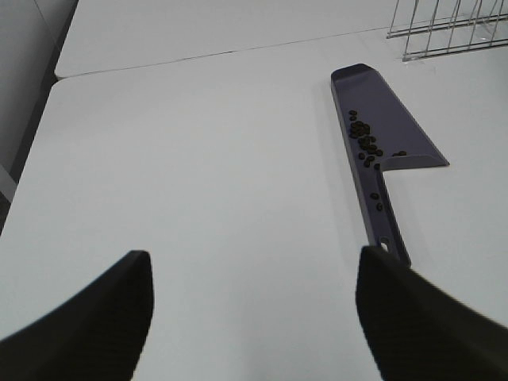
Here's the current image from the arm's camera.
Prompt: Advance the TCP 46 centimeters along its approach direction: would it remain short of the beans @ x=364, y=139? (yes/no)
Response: no

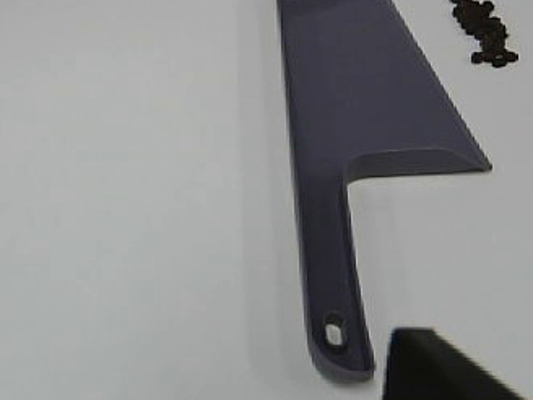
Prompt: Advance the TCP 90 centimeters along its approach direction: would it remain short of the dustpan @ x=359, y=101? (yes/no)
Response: no

